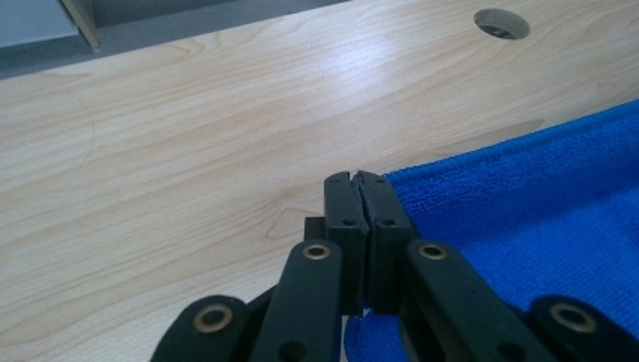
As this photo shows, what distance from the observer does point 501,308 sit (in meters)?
0.054

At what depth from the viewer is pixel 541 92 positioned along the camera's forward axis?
24.1 centimetres

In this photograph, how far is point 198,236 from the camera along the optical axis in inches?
6.62

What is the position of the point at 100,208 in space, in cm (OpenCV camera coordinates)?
(-11.8, 1.5, 17.4)

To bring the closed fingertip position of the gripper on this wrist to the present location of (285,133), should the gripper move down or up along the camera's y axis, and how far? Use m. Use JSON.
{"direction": "up", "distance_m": 0.038}

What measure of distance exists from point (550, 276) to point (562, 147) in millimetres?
65

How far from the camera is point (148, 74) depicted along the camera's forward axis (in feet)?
0.769

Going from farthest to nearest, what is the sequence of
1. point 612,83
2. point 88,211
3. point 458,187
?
point 612,83 > point 88,211 > point 458,187

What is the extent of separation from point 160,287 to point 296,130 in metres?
0.117

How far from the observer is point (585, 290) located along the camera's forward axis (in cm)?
15.9

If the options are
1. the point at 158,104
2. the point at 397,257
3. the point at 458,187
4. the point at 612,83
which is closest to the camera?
the point at 397,257

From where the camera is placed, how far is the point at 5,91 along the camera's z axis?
0.219 metres

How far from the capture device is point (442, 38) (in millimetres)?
274

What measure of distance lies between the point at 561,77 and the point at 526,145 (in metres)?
0.155

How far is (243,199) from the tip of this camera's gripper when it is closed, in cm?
8.5

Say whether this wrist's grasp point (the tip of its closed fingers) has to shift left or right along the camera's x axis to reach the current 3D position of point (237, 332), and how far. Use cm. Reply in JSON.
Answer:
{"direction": "left", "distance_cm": 2.3}

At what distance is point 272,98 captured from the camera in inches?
8.87

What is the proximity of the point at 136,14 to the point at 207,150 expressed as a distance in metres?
1.418

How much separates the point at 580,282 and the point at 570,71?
180 millimetres

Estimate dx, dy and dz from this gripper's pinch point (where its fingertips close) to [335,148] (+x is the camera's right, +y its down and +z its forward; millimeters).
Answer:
(0, -28, 90)

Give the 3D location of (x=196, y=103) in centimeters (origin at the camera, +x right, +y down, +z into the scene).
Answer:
(-8.3, -5.3, 22.1)

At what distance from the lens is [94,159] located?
0.192 meters

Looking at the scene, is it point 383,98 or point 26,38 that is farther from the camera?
point 26,38

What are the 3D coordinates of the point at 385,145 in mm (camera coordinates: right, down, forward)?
(41, -22, 207)

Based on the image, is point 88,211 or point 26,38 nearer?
point 88,211

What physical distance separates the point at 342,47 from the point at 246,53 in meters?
0.076

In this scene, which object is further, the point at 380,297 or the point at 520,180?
the point at 520,180
